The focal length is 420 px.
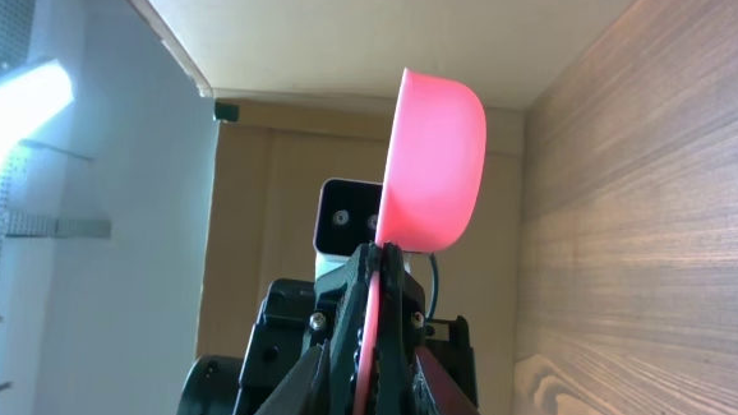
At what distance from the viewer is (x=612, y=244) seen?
599 millimetres

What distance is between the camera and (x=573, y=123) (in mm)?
753

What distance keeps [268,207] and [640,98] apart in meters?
0.77

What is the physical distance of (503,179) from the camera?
97.9 centimetres

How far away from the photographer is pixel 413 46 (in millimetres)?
764

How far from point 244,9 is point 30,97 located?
5.470 feet

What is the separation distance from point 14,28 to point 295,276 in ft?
6.60

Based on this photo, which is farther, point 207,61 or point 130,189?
point 130,189

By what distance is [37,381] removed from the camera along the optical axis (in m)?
2.28

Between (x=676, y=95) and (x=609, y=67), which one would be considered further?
(x=609, y=67)

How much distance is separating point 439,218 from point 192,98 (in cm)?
254.1

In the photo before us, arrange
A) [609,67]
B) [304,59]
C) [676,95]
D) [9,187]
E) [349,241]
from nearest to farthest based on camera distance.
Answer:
[349,241] < [676,95] < [609,67] < [304,59] < [9,187]

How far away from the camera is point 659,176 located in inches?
20.15

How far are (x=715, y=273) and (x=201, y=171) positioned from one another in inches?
92.59

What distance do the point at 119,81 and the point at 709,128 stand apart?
9.036ft

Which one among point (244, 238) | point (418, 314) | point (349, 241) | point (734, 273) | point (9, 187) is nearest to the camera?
point (418, 314)

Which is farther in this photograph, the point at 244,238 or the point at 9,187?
the point at 9,187

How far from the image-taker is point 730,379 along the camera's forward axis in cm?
38.5

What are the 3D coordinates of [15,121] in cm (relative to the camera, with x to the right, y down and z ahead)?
(-149.6, -36.2, 174.4)

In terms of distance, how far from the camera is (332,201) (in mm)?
218

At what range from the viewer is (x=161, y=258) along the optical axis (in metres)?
2.32

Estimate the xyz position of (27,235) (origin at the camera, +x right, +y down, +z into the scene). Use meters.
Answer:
(-1.831, 0.151, 2.197)

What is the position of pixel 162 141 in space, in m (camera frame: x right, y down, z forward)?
(-1.183, -0.380, 2.373)
